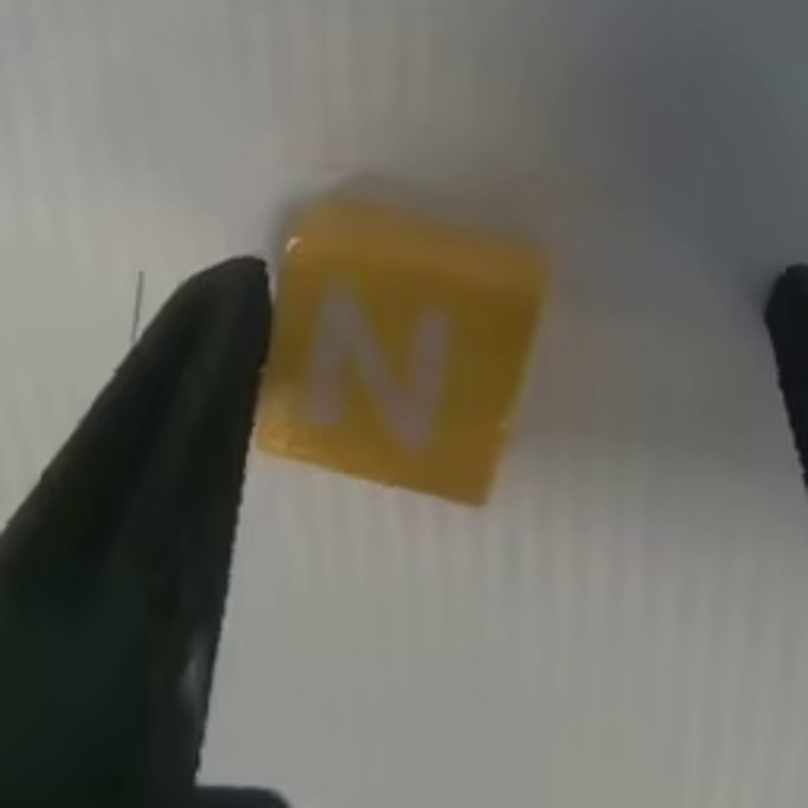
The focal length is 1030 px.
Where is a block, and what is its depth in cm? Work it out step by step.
Location: (405, 288)
Edge pixels: (363, 473), (428, 220)
Span in the image = √((428 - 363)² + (473 - 220)²) = 261 px
Actual span ≈ 3.4 cm
Distance from the camera = focal length × actual span / span in the image = 1030 × 3.4 / 261 = 13.4 cm
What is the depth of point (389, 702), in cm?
15.6
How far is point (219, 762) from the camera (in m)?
0.17
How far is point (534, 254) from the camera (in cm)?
12.6
